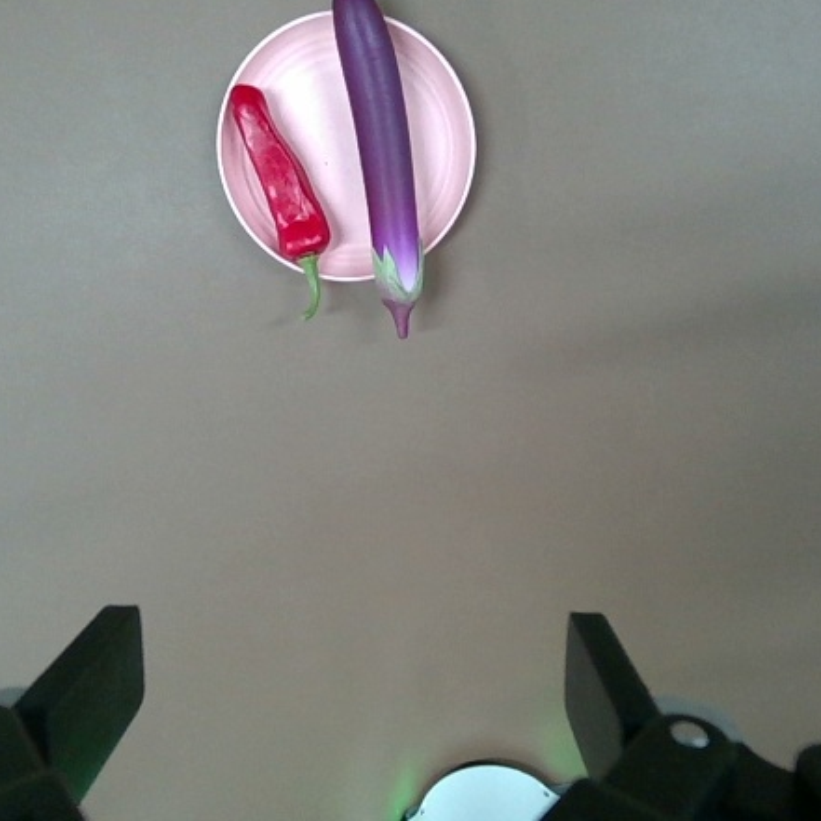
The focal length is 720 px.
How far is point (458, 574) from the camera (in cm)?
66.2
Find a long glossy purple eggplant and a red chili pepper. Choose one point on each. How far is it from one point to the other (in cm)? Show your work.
Long glossy purple eggplant: pixel (360, 25), depth: about 48.8 cm
Red chili pepper: pixel (302, 224), depth: about 54.8 cm
Difference in the image plane: about 13.1 cm
Depth difference = 54.8 - 48.8 = 6.0 cm
Total distance = sqrt(difference in the image plane^2 + depth difference^2) = sqrt(13.1^2 + 6.0^2) = 14.4 cm
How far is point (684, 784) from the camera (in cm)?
9.4
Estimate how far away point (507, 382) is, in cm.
61.4
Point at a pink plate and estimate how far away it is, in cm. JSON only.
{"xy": [293, 66], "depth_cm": 55.2}
